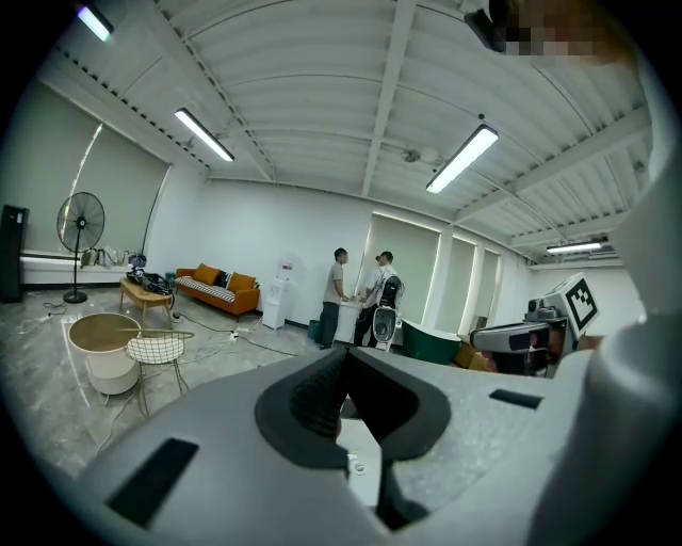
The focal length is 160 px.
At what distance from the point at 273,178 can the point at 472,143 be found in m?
3.112

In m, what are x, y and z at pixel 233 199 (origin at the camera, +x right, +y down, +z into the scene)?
(-2.355, -1.506, 2.879)

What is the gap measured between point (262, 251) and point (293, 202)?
1.124 metres

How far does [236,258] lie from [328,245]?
1.875 meters

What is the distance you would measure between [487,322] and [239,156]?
6292mm

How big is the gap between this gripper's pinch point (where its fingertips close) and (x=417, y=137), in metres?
2.113

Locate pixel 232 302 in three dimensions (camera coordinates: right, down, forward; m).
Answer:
(-1.743, 0.505, 2.199)

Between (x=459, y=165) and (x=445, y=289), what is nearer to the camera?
(x=459, y=165)

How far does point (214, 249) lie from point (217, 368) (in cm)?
260.4

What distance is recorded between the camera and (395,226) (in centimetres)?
301.5

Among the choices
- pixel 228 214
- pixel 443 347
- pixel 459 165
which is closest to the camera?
pixel 459 165

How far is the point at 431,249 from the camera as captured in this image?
3.043 metres

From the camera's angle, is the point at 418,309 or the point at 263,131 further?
the point at 418,309

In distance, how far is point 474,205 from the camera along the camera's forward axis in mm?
2137

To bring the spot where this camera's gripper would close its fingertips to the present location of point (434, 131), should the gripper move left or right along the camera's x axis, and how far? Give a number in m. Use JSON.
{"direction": "right", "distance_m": 0.919}

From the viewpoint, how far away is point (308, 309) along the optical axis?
2822mm

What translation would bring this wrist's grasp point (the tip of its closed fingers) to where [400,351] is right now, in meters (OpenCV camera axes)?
(0.956, 1.345, 2.395)

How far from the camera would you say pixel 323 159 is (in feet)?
7.149

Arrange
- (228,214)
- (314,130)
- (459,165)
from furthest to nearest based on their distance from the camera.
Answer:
1. (228,214)
2. (314,130)
3. (459,165)

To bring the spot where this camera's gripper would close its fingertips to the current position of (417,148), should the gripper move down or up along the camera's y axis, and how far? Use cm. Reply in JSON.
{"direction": "up", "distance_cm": 135.0}

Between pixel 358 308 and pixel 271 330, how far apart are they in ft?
4.784

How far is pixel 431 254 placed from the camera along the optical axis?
3041mm

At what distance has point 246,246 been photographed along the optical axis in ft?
9.341

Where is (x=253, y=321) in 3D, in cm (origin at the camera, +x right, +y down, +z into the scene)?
(-156.0, 88.2, 246.9)

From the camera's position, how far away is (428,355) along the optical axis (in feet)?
7.211

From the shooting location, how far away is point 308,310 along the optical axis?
282.1 centimetres
